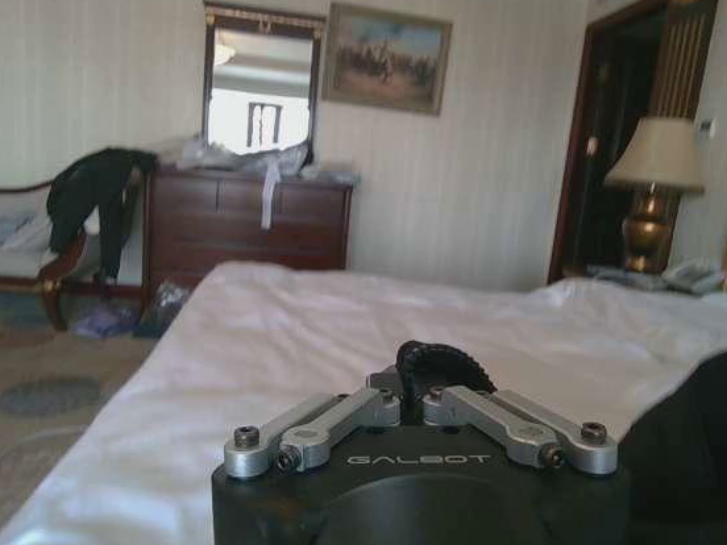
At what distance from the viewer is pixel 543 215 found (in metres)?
3.698

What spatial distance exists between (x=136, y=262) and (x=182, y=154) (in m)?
0.738

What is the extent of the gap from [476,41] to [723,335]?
9.206 ft

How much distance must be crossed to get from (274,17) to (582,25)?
2.079 meters

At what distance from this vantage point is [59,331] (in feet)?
8.798

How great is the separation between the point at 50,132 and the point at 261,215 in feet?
4.752

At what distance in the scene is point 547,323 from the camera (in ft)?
4.453

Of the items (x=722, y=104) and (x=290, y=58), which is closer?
(x=722, y=104)

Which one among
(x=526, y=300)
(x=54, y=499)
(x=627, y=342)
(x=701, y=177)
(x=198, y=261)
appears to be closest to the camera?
(x=54, y=499)

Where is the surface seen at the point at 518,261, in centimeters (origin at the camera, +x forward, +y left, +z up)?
(374.0, -112.5, 8.2)

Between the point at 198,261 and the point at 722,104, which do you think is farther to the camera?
the point at 198,261

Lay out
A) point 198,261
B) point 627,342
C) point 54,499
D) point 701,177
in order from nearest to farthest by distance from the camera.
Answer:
point 54,499 → point 627,342 → point 701,177 → point 198,261

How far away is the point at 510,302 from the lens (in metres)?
1.603

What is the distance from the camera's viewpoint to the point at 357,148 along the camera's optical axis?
3444 millimetres

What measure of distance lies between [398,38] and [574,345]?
2.760 m

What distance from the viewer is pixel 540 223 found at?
3.708m

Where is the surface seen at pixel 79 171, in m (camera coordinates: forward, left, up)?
(2.546, 1.385, 0.493)

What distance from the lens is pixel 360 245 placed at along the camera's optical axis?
3.572 m

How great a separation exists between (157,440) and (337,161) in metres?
3.000

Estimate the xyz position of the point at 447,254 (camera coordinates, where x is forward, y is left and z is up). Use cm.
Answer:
(366.4, -59.4, 12.6)

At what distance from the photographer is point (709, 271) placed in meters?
2.143

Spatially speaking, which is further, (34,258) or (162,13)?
(162,13)

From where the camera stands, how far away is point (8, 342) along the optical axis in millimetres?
2462
